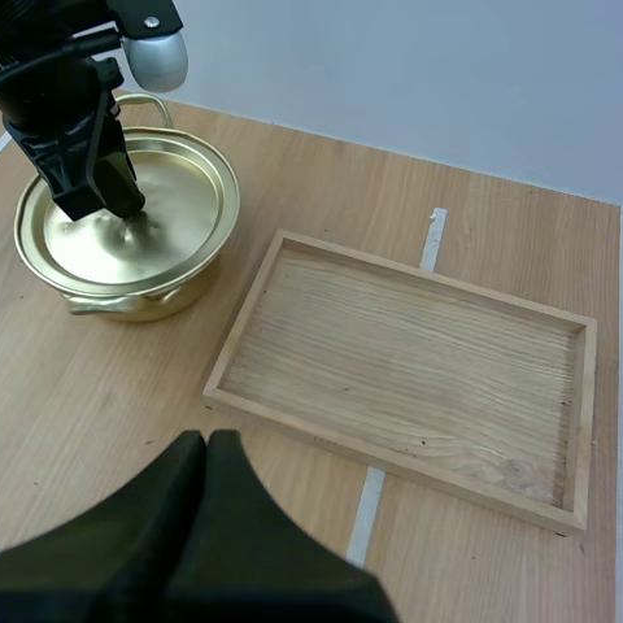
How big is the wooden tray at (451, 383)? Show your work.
Actual size ≈ 25.9 cm
Edges: (243, 306), (591, 431)
Apparent size = √((591 - 243)² + (431 - 306)²) = 370 px
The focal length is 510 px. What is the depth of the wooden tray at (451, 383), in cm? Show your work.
Distance from the camera = focal length × actual size / apparent size = 510 × 25.9 / 370 = 35.7 cm
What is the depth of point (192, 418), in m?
0.38
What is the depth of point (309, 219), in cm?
46.5
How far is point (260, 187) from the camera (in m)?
0.48
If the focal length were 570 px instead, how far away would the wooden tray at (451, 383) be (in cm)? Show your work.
Distance from the camera = focal length × actual size / apparent size = 570 × 25.9 / 370 = 39.9 cm
